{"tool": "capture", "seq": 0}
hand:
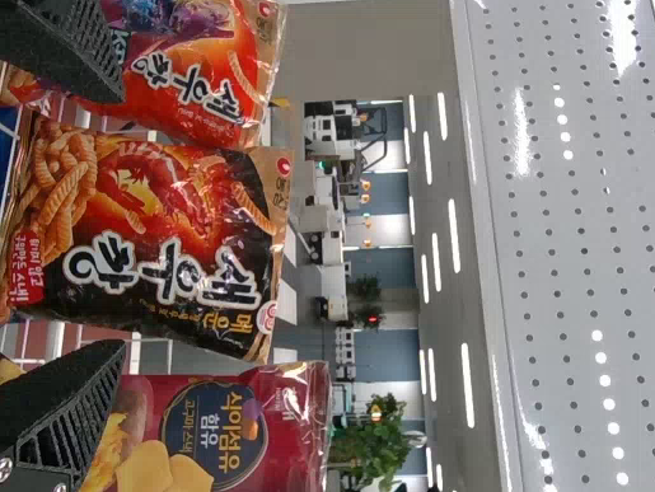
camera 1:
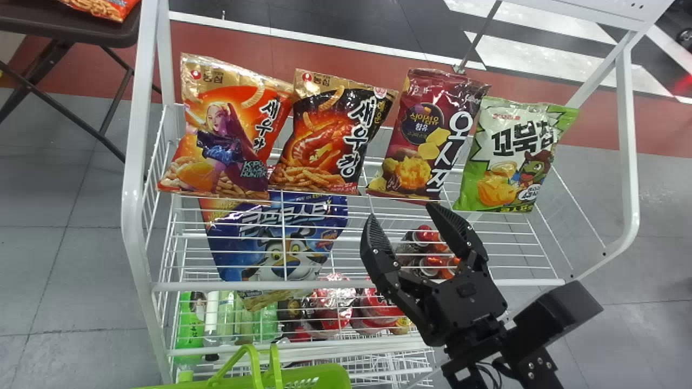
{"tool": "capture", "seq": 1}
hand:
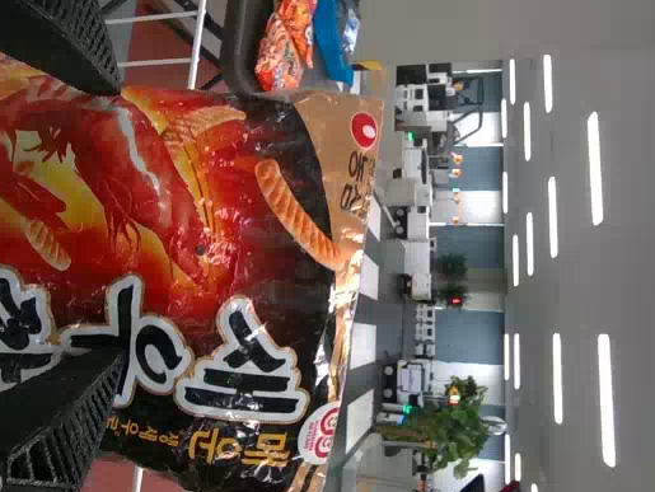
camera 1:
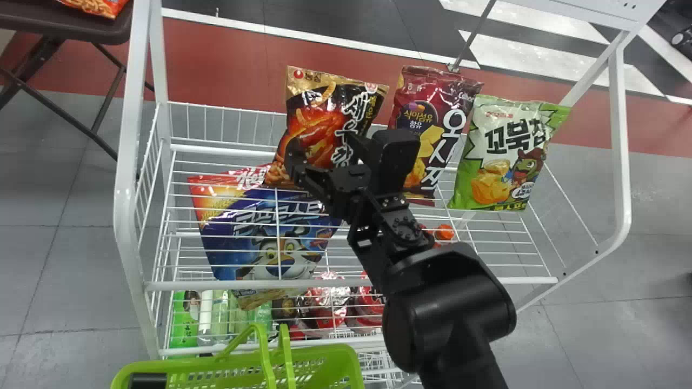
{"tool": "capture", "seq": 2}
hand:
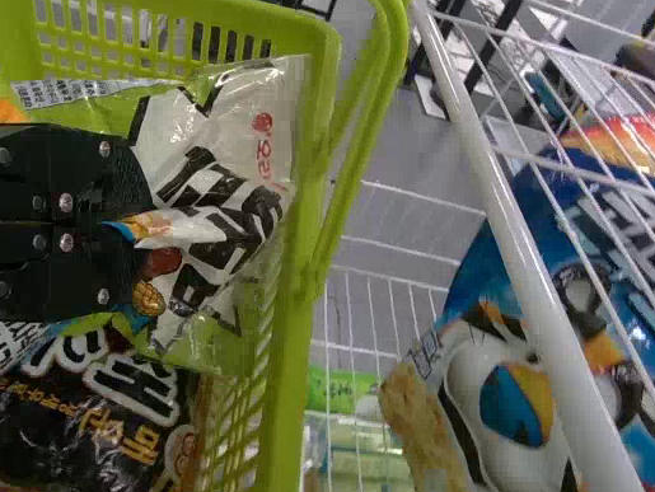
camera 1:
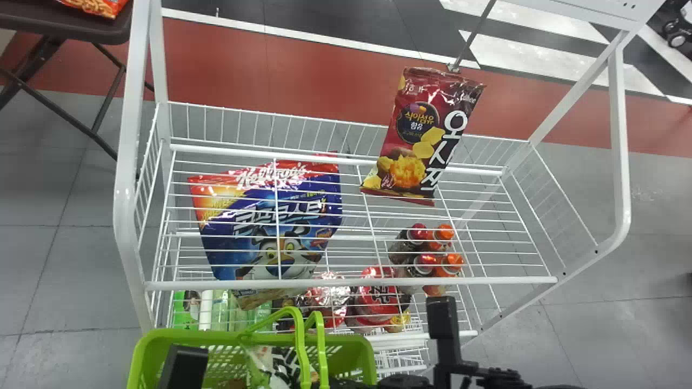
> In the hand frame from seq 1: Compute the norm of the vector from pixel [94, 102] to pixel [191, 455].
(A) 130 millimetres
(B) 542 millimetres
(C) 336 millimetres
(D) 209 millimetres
A
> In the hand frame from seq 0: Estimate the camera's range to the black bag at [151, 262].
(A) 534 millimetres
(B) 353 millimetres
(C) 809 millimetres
B
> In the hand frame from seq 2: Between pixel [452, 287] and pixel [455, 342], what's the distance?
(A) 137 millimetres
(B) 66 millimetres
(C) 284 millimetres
B
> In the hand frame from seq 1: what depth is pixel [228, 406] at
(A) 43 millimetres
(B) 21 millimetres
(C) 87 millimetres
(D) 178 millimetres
D
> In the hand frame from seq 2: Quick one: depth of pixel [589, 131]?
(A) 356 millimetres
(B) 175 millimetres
A
